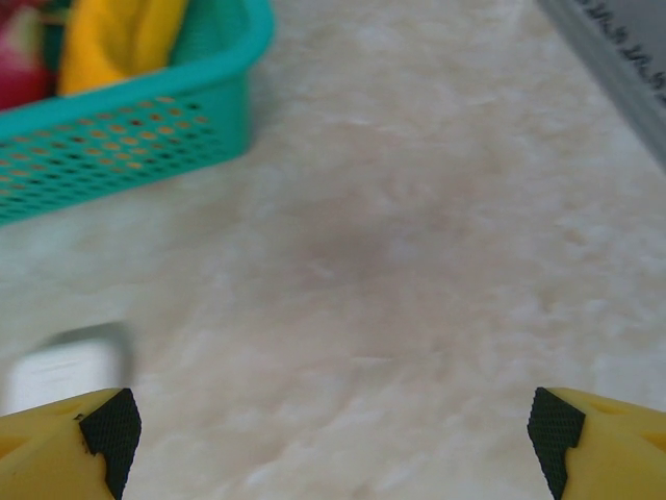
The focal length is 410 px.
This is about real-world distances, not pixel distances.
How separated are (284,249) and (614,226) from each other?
209mm

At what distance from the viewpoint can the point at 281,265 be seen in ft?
0.850

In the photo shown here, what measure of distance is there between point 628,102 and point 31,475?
41.8 cm

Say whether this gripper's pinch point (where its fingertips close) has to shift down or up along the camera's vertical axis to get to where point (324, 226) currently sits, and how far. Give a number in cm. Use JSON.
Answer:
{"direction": "up", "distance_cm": 5.3}

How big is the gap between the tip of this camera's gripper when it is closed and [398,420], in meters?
0.139

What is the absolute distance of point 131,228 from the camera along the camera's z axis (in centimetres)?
27.7

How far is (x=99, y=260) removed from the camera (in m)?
0.268

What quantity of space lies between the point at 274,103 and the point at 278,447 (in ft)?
0.789

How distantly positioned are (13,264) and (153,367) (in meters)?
0.130

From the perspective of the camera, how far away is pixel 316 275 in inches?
10.02

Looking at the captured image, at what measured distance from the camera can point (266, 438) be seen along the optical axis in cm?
21.8

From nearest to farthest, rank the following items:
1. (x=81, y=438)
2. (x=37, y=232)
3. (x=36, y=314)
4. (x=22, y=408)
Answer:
1. (x=81, y=438)
2. (x=22, y=408)
3. (x=36, y=314)
4. (x=37, y=232)

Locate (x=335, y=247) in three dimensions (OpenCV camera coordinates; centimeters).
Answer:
(0.2, -0.4, 26.1)

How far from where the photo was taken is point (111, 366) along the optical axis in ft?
0.730

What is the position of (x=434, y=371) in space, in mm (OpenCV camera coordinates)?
(56, 65, 226)

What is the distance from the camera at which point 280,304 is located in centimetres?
24.8

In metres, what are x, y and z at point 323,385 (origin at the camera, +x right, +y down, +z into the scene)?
(-0.006, 0.073, 0.227)

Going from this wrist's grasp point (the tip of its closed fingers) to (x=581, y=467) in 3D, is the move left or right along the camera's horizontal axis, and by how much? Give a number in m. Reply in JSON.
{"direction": "right", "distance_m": 0.046}

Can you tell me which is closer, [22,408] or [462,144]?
[22,408]

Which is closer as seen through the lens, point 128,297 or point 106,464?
point 106,464

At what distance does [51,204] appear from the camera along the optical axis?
10.68 inches

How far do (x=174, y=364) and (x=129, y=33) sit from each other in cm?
22.7

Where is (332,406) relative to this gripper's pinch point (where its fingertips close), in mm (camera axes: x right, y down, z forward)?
(-1, 47, 129)

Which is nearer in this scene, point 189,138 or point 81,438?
point 81,438

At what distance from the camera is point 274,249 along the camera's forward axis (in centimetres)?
26.4

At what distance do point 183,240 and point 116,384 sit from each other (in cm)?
9.6

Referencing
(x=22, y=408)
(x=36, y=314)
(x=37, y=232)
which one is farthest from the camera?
(x=37, y=232)
